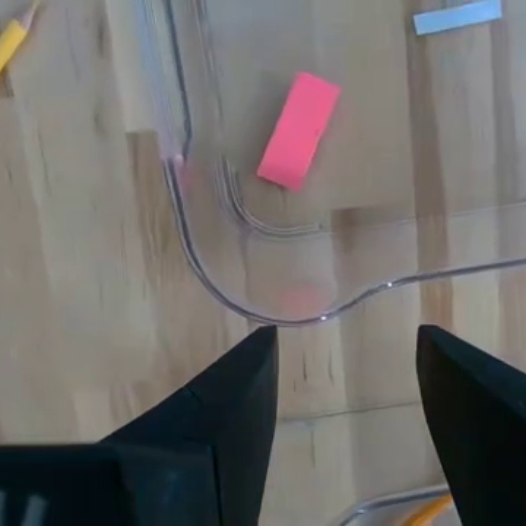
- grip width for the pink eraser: 2.0 cm
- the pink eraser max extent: 5.2 cm
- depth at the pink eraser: 22.0 cm
